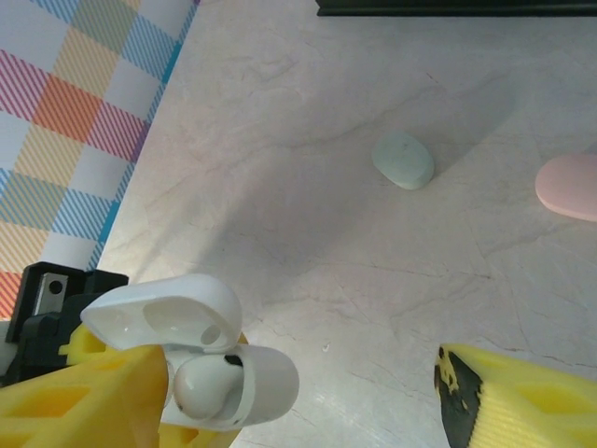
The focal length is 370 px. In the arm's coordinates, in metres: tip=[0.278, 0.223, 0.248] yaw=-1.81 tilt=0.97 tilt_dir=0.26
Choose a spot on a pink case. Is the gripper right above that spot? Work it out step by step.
Pink case: at (569, 188)
Spot straight below the gripper: (480, 359)
Gap right in the image ≈ 0.079 m
Gap up in the image ≈ 0.107 m
Image right, in the arm's axes = (cos(yaw), sin(yaw)) = (cos(-1.81), sin(-1.81)) = (-0.237, -0.972)
Image up, in the arm's axes = (-sin(yaw), cos(yaw)) = (0.972, -0.237)
Move = gap right × image right + gap up × image up = 0.079 × (-0.237, -0.972) + 0.107 × (0.972, -0.237) = (0.085, -0.102) m
New position = tip + move = (0.278, 0.223) + (0.085, -0.102) = (0.363, 0.121) m
Distance to move = √(0.085² + (-0.102)²) = 0.133 m
Lined up (within 0.02 m)? 0.133 ≥ 0.02, so no
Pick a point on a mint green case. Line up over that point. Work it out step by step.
Mint green case: at (402, 161)
Spot straight below the gripper: (480, 359)
Gap right in the image ≈ -0.031 m
Gap up in the image ≈ 0.163 m
Image right, in the arm's axes = (cos(yaw), sin(yaw)) = (cos(-1.81), sin(-1.81)) = (-0.237, -0.972)
Image up, in the arm's axes = (-sin(yaw), cos(yaw)) = (0.972, -0.237)
Move = gap right × image right + gap up × image up = -0.031 × (-0.237, -0.972) + 0.163 × (0.972, -0.237) = (0.166, -0.008) m
New position = tip + move = (0.278, 0.223) + (0.166, -0.008) = (0.444, 0.215) m
Distance to move = √(0.166² + (-0.008)²) = 0.166 m
Already lined up (within 0.02 m)? 0.166 ≥ 0.02, so no
